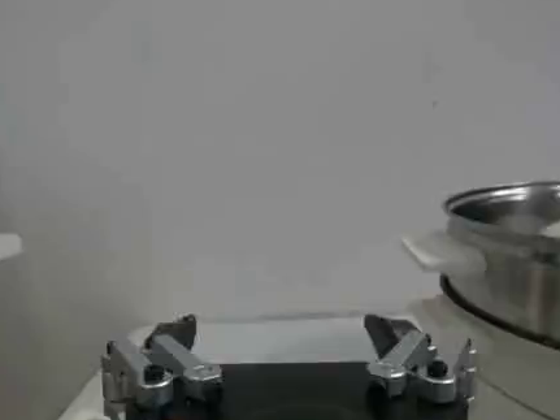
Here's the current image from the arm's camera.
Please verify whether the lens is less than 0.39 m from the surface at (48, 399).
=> No.
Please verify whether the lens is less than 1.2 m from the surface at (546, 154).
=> Yes.
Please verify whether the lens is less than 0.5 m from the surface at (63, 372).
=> No.
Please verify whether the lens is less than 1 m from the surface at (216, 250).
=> Yes.
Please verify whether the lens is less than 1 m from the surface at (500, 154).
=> Yes.
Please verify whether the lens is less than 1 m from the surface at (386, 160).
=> Yes.
